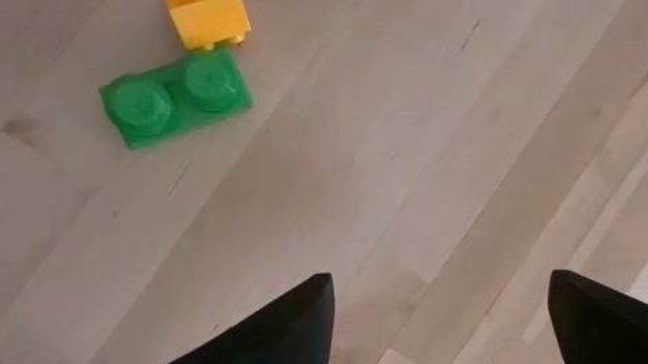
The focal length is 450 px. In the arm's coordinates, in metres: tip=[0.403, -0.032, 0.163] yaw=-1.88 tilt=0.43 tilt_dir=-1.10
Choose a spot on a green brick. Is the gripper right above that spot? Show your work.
Green brick: pixel (177, 99)
Going straight down, the gripper lands at: (322, 234)
Gap right in the picture ≈ -0.073 m
Gap up in the picture ≈ 0.068 m
Picture right, in the arm's axes = (cos(yaw), sin(yaw)) = (cos(-1.88), sin(-1.88)) = (-0.304, -0.953)
Picture up, in the arm's axes = (-sin(yaw), cos(yaw)) = (0.953, -0.304)
Move = gap right × picture right + gap up × picture up = -0.073 × (-0.304, -0.953) + 0.068 × (0.953, -0.304) = (0.087, 0.049) m
New position = tip + move = (0.403, -0.032) + (0.087, 0.049) = (0.490, 0.017) m
Distance to move = √(0.087² + 0.049²) = 0.100 m
Lined up (within 0.02 m)? 0.100 ≥ 0.02, so no
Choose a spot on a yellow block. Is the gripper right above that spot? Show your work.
Yellow block: pixel (206, 11)
Going straight down, the gripper lands at: (322, 234)
Gap right in the picture ≈ -0.059 m
Gap up in the picture ≈ 0.107 m
Picture right, in the arm's axes = (cos(yaw), sin(yaw)) = (cos(-1.88), sin(-1.88)) = (-0.304, -0.953)
Picture up, in the arm's axes = (-sin(yaw), cos(yaw)) = (0.953, -0.304)
Move = gap right × picture right + gap up × picture up = -0.059 × (-0.304, -0.953) + 0.107 × (0.953, -0.304) = (0.120, 0.024) m
New position = tip + move = (0.403, -0.032) + (0.120, 0.024) = (0.523, -0.008) m
Distance to move = √(0.120² + 0.024²) = 0.122 m
Lined up (within 0.02 m)? 0.122 ≥ 0.02, so no
